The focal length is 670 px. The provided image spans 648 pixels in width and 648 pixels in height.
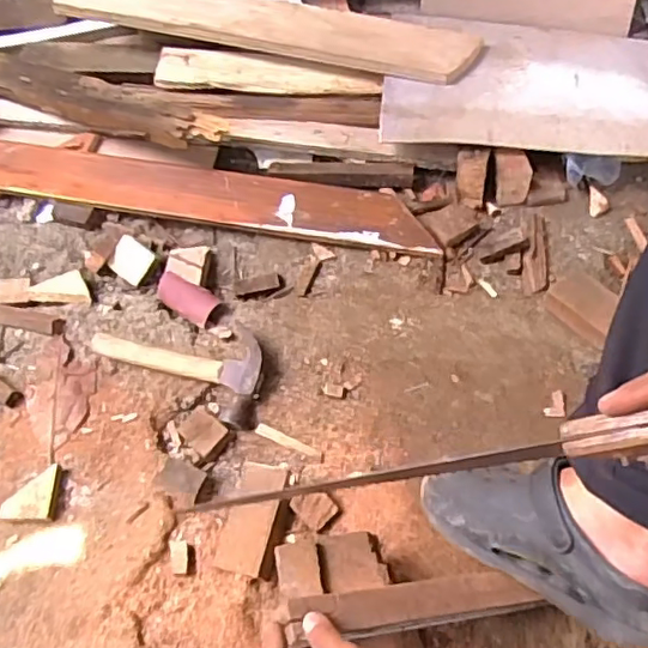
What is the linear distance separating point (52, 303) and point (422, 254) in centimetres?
49.3

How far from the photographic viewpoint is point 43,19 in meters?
1.165

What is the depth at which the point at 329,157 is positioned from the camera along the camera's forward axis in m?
0.978

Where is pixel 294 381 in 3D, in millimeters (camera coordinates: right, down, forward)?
(-36, 72, 827)

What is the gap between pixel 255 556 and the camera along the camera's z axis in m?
0.713

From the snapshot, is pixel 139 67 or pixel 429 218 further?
pixel 139 67

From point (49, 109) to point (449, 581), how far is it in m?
0.833

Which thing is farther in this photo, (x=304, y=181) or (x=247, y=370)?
(x=304, y=181)

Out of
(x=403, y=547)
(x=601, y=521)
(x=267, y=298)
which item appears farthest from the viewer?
(x=267, y=298)

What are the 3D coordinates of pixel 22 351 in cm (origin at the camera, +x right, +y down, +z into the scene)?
(-38.3, 3.7, 87.7)

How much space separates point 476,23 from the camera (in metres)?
1.043

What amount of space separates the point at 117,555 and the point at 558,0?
3.287ft

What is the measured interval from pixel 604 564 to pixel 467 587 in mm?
123

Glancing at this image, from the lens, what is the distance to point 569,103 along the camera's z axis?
94.2 centimetres

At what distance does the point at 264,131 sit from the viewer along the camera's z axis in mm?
983

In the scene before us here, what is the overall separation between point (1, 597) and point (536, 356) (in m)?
0.655

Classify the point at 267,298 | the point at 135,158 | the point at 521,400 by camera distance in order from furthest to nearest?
1. the point at 135,158
2. the point at 267,298
3. the point at 521,400

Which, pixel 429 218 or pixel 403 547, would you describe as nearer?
pixel 403 547

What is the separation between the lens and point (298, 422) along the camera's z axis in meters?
0.803

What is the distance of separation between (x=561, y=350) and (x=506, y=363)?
0.070 meters

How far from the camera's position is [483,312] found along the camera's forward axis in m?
0.850

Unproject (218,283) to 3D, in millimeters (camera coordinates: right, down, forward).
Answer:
(-144, -55, 941)

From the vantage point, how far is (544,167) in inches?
36.17
